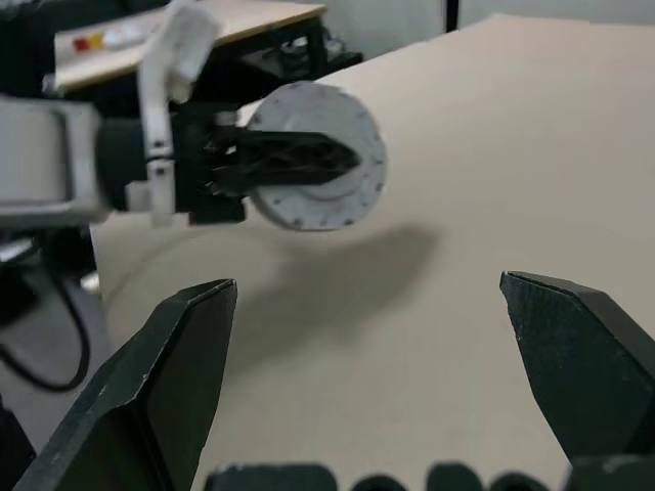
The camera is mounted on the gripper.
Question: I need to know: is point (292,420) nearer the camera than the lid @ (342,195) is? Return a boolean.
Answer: true

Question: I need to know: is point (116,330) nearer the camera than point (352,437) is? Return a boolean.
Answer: false

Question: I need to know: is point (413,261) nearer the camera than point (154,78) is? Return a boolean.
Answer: false

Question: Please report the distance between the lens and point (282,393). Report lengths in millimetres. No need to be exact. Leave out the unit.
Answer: 211

